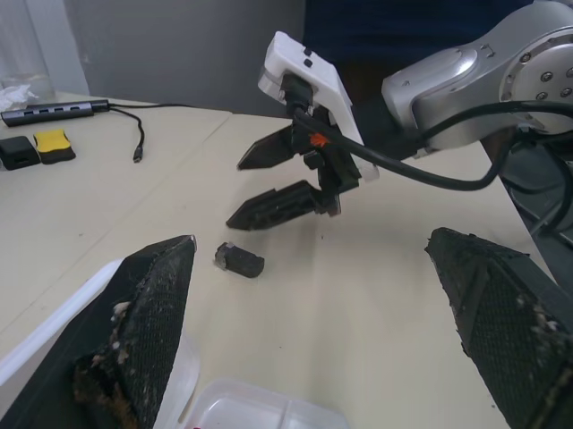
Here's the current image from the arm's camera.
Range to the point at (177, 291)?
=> 8.8 cm
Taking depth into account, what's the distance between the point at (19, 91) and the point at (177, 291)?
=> 62.8 cm
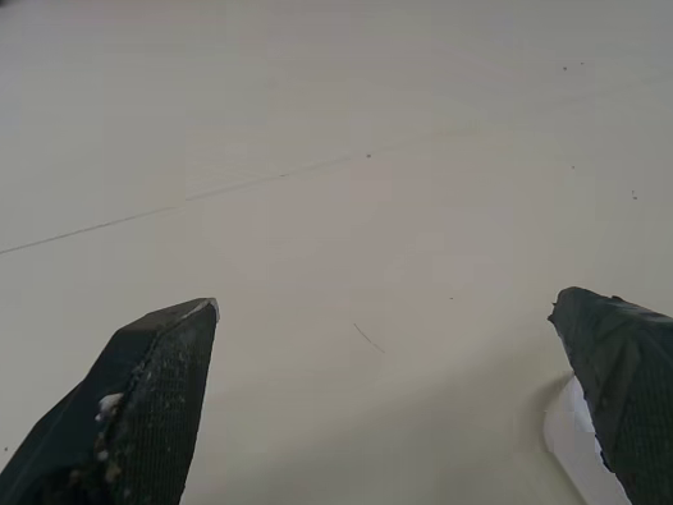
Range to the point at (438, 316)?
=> 17.8 cm
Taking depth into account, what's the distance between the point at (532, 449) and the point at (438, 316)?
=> 5.3 cm
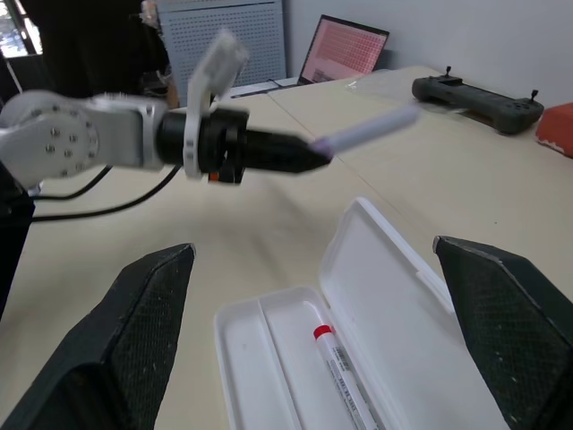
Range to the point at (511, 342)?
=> 6.9 cm
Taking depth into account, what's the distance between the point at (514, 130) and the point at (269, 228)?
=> 42.9 cm
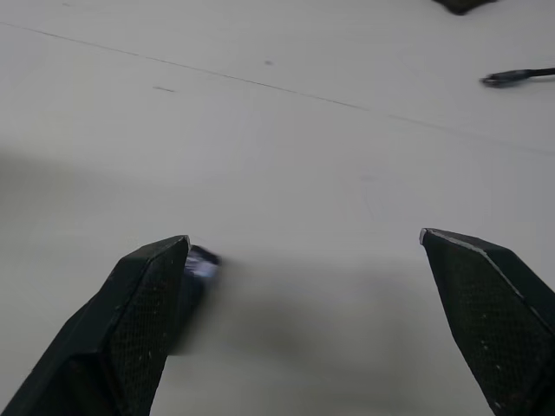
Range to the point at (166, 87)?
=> 19.6 cm
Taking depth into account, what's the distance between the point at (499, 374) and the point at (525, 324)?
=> 1.3 cm
